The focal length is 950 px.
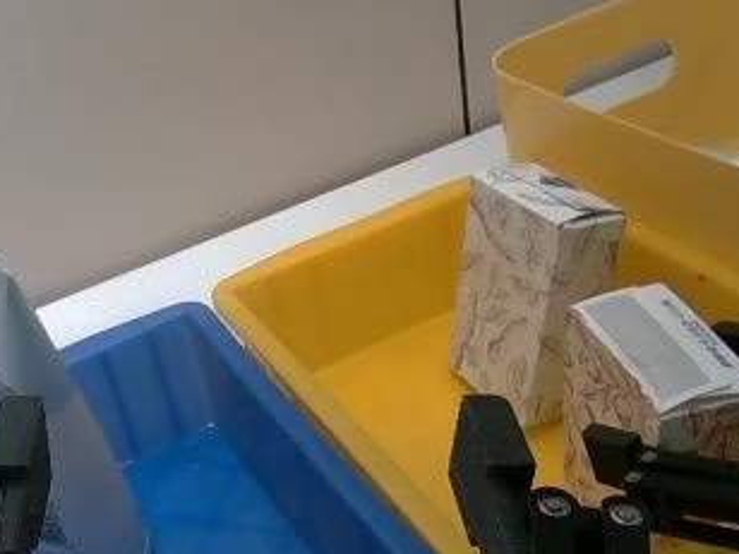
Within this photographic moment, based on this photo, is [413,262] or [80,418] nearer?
[80,418]

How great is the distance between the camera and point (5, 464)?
0.154m

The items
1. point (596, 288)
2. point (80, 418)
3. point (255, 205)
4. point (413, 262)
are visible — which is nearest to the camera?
point (80, 418)

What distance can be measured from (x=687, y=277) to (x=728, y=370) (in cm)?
13.0

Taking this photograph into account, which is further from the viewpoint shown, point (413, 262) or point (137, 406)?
point (413, 262)

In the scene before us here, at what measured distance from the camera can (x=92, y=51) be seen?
1.589ft

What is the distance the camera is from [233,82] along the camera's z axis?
544 millimetres

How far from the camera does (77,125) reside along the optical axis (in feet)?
1.639

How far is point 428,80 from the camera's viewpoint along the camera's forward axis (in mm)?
629

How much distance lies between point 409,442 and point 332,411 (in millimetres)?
79

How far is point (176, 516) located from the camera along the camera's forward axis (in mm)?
388

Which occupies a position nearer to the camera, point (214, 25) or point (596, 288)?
point (596, 288)

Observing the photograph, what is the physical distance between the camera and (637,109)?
55.9 centimetres

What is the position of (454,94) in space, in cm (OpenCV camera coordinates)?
(5.5, -12.1, 65.1)

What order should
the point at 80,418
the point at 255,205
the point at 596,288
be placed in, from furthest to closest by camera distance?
1. the point at 255,205
2. the point at 596,288
3. the point at 80,418

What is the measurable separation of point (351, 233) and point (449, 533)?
0.184m

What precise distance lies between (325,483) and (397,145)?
0.357m

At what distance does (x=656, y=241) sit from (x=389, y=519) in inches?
7.30

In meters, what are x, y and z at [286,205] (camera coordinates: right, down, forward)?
(-0.054, -0.047, 0.615)

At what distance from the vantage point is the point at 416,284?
0.481 m

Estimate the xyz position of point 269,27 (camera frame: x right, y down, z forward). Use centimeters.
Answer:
(-5.7, -14.2, 54.0)

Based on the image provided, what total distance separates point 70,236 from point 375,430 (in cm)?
22.1

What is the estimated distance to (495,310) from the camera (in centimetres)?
41.7
